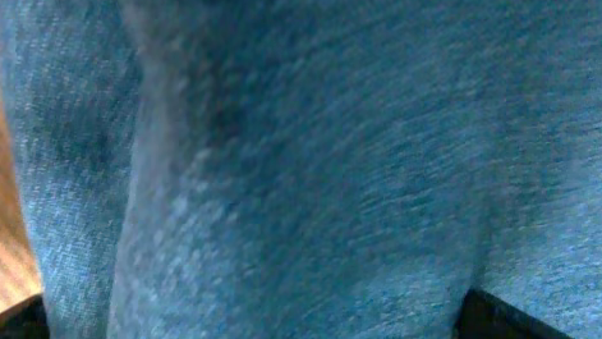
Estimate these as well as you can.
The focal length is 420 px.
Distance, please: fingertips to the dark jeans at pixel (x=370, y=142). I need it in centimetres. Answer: 4.7 centimetres
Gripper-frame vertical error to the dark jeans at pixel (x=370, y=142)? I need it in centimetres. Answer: up: 3.8 centimetres
